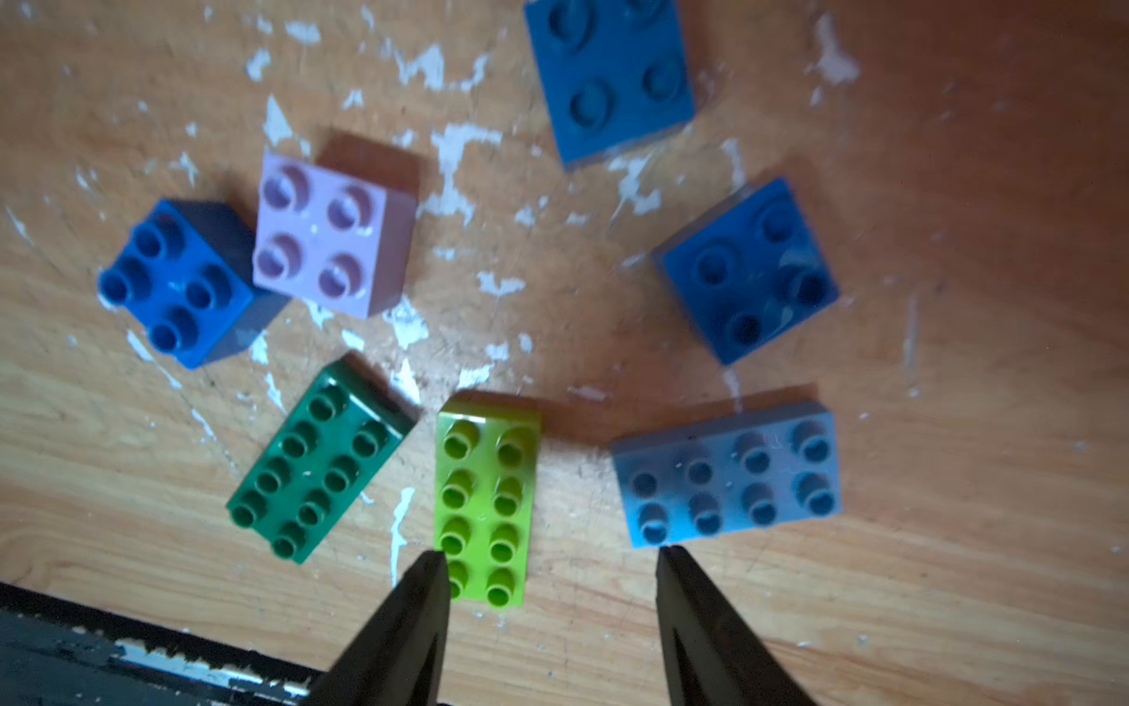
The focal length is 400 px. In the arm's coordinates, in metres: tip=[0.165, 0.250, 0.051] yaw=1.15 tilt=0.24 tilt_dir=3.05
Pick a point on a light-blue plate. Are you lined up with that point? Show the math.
Light-blue plate: pixel (727, 482)
Where the gripper would land: (564, 474)
Gap right in the picture ≈ 0.051 m
Gap up in the picture ≈ 0.006 m, ignoring height (the point only appears below the landing spot because of the viewpoint)
Picture right, in the arm's axes = (cos(yaw), sin(yaw)) = (cos(1.15), sin(1.15)) = (0.408, 0.913)
Picture up, in the arm's axes = (-sin(yaw), cos(yaw)) = (-0.913, 0.408)
Move = gap right * picture right + gap up * picture up = 0.051 * (0.408, 0.913) + 0.006 * (-0.913, 0.408) = (0.015, 0.049) m
Goal = tip + move = (0.165, 0.250) + (0.015, 0.049) = (0.180, 0.299) m
Length of the move = sqrt(0.015^2 + 0.049^2) = 0.051 m
Lined up (within 0.02 m)? 0.051 >= 0.02, so no
